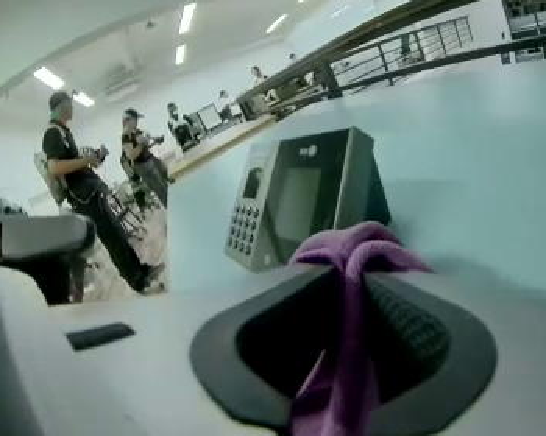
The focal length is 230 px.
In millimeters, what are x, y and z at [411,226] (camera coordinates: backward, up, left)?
(-188, -13, -119)

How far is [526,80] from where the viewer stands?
22.2cm

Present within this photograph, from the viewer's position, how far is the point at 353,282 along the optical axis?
103mm

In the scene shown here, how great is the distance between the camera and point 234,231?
0.274 metres

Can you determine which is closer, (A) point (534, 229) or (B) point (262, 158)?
(A) point (534, 229)

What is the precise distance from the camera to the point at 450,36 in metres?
3.381

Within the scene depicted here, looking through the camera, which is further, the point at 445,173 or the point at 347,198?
the point at 445,173

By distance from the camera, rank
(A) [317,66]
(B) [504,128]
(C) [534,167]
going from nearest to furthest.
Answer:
(C) [534,167] → (B) [504,128] → (A) [317,66]

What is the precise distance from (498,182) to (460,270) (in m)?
0.104

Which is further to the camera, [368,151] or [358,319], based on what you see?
[368,151]

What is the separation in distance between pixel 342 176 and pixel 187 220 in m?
0.435

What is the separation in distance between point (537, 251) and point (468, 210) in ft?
0.227

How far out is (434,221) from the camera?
17.4 centimetres

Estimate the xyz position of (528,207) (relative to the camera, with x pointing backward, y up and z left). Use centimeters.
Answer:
(-11.7, -0.8, -19.0)

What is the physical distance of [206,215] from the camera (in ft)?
1.611

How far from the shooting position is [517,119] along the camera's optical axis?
0.609 ft

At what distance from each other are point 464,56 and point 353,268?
32.90 inches

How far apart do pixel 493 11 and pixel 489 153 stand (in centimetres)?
746.0

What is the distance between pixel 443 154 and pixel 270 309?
277 millimetres

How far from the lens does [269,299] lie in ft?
0.276

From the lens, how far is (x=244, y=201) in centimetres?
26.6

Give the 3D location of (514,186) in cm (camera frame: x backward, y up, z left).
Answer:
(-13.8, 1.3, -20.5)

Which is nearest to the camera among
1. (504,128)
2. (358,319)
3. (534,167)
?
(358,319)
